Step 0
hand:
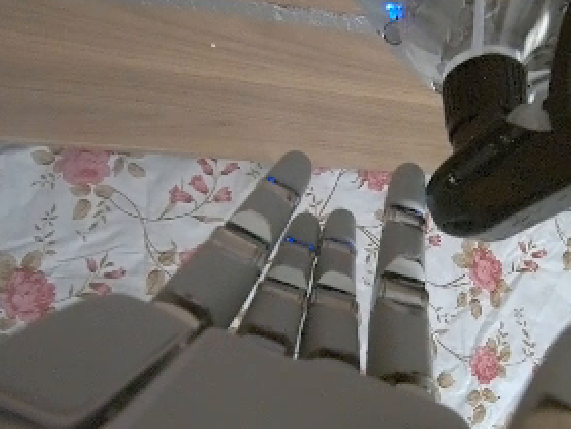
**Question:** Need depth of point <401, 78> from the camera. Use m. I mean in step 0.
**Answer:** Roughly 0.450 metres.

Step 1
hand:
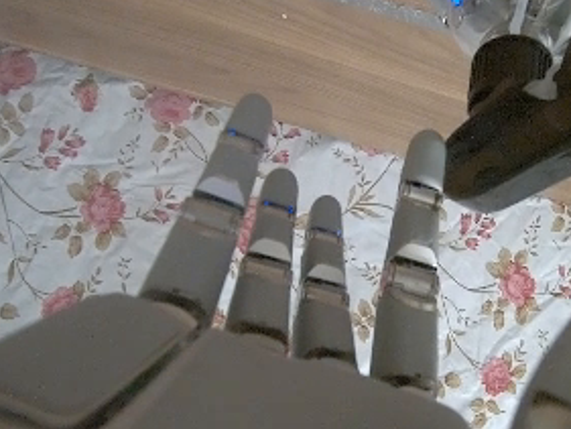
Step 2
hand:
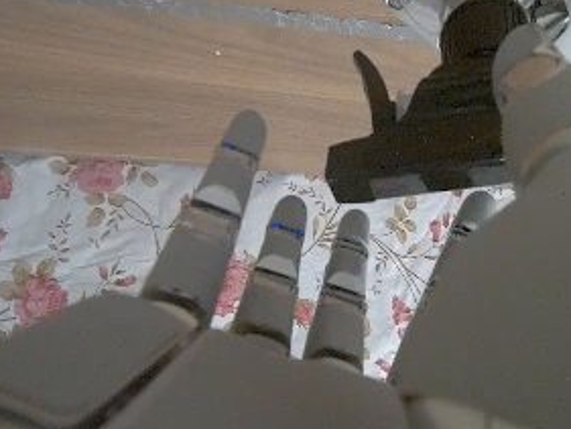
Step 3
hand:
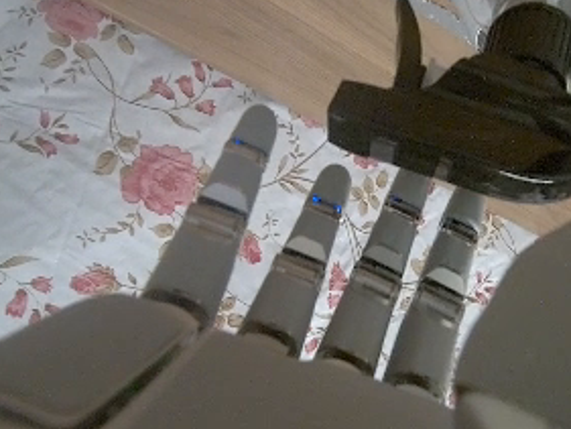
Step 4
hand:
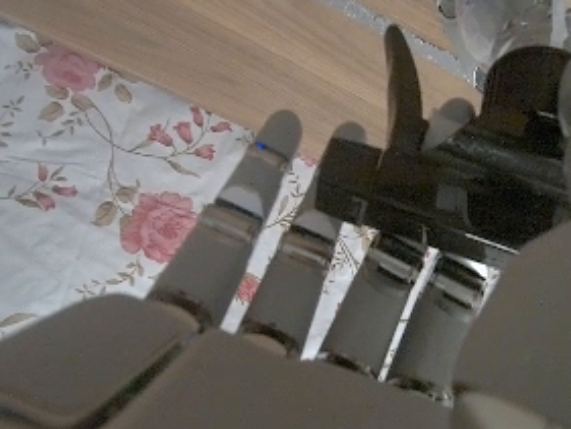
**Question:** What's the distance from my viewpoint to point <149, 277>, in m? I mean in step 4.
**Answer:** Roughly 0.561 metres.

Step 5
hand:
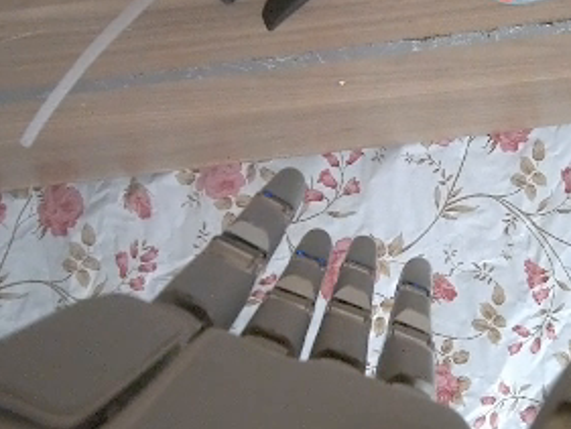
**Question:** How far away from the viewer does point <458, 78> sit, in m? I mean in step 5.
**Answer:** Roughly 0.365 metres.

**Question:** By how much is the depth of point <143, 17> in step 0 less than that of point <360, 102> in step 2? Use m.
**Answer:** 0.072 metres.

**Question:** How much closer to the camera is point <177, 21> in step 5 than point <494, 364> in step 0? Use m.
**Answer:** 0.310 metres.

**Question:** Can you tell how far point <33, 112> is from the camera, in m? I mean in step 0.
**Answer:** Roughly 0.554 metres.

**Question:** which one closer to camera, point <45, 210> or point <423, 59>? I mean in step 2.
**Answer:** Point <423, 59>.

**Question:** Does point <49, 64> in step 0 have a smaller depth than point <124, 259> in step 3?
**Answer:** Yep.

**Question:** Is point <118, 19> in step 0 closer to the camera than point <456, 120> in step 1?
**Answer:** Yep.

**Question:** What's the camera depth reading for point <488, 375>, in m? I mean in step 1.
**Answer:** Roughly 0.580 metres.

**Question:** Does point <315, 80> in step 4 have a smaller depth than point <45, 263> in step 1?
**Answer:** Yep.

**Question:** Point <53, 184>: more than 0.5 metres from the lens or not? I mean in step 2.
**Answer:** Yep.

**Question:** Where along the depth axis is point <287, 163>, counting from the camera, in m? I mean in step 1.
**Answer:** Roughly 0.668 metres.

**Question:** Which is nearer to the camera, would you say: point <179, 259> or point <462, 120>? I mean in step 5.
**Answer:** Point <462, 120>.

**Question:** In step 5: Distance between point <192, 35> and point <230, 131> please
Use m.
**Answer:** Roughly 0.178 metres.

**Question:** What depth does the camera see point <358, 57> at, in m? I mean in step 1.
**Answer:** Roughly 0.477 metres.

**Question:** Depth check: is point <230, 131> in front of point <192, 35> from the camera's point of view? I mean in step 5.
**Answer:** Nope.

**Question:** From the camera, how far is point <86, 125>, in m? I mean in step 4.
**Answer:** Roughly 0.587 metres.

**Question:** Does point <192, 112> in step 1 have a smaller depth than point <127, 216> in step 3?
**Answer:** Nope.

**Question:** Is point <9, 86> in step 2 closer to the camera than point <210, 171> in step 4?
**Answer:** Yep.

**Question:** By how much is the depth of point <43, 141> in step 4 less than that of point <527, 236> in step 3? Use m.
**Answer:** 0.089 metres.

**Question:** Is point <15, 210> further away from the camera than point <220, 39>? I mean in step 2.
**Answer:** Yep.

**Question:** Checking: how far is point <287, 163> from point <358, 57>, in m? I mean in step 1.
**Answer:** Roughly 0.220 metres.

